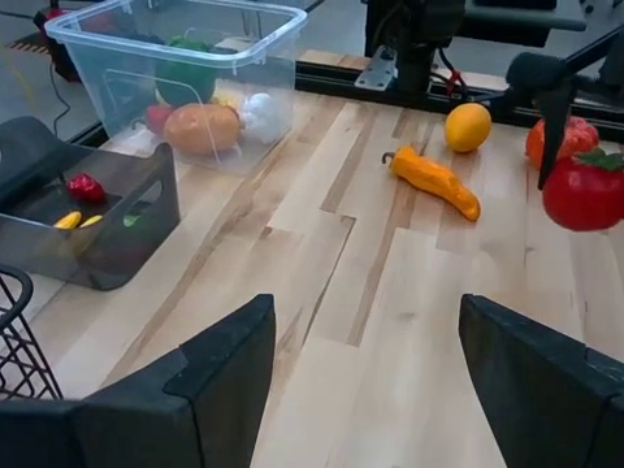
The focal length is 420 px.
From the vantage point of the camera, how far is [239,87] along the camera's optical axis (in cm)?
43.9

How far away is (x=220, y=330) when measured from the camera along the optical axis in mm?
83

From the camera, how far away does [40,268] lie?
15.16 inches

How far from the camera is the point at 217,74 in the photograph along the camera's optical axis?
16.63 inches

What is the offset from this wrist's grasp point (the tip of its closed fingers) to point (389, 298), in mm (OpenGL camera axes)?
(54, -38, -267)

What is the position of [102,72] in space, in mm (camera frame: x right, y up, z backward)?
(-236, 182, -482)

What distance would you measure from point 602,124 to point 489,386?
0.651 m

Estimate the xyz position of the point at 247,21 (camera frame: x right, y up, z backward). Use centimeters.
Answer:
(-8.3, 27.4, -54.7)

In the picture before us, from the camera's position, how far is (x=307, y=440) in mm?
286

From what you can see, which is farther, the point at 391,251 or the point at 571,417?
the point at 391,251

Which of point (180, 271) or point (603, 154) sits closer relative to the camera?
point (603, 154)

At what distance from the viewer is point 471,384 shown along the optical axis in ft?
1.025

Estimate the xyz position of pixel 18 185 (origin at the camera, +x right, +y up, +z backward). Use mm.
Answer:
(-318, 53, -468)

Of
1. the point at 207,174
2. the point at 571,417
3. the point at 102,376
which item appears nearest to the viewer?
the point at 571,417

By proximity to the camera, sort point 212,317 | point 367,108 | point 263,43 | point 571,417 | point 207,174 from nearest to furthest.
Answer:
point 571,417 → point 212,317 → point 263,43 → point 207,174 → point 367,108

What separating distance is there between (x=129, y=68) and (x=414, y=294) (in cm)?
37.9

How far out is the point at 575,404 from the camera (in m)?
0.061

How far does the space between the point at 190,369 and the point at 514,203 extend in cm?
48.0

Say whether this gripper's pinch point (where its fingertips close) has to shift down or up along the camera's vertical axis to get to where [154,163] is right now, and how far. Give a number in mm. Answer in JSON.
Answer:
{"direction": "up", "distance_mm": 90}

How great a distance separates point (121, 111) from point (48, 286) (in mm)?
237

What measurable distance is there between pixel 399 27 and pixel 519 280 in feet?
1.281

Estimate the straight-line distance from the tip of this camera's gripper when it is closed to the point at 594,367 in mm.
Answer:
54

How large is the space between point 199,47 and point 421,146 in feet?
1.033

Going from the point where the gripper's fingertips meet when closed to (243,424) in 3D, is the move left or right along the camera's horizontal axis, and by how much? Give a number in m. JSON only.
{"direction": "left", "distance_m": 0.028}

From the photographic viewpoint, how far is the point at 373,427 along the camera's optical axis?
11.47 inches

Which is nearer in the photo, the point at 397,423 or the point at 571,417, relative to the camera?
the point at 571,417

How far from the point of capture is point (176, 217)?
445 mm
